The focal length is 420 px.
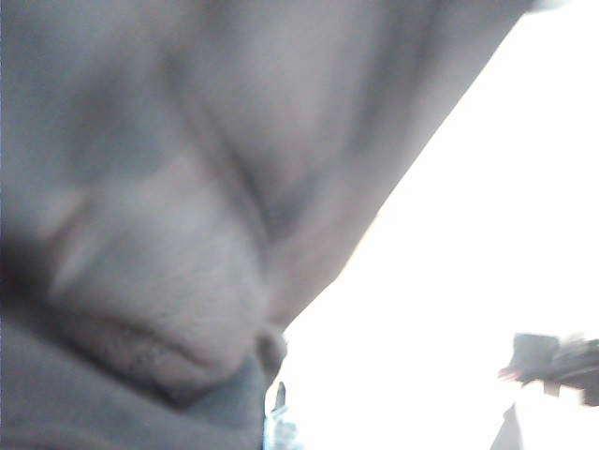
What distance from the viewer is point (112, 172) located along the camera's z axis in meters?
0.099

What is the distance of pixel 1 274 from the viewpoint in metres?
0.087

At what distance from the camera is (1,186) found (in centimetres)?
8.6

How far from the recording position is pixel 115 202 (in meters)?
0.100

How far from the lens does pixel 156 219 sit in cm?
10.5

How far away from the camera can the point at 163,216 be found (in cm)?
10.6
